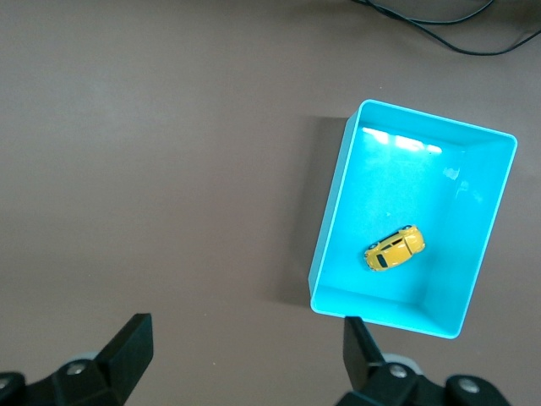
Q1. How far from point (248,63) is point (69,52), in centimeters? Just the number.
A1. 29.7

Q2. please estimate depth for point (68,113)
Measure in centimeters. Just the number.
A2. 54.7

Q3. What's the z-distance of point (69,52) from the camera, in centimeters? Just the number.
A3. 53.7

Q4. Depth estimate for point (138,101), please. Measure in centimeters. Just the number.
A4. 54.9

Q5. Based on this photo, what's the distance between point (138,101) and point (68,113), in centimeters? Just the number.
A5. 12.0

Q6. Relative to the camera, is point (474,232) farther off than point (347,231)? Write 1 for yes and 0 for no.
A6. 0

